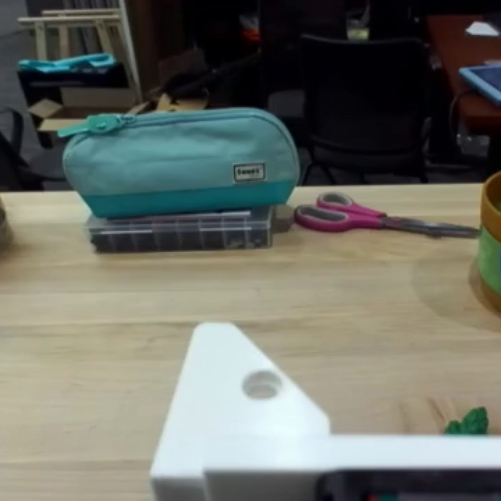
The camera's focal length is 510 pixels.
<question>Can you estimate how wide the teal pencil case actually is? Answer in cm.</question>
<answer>10.5 cm.</answer>
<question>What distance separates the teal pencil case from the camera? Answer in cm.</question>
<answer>52.6 cm.</answer>
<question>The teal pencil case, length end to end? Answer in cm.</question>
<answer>24.4 cm.</answer>
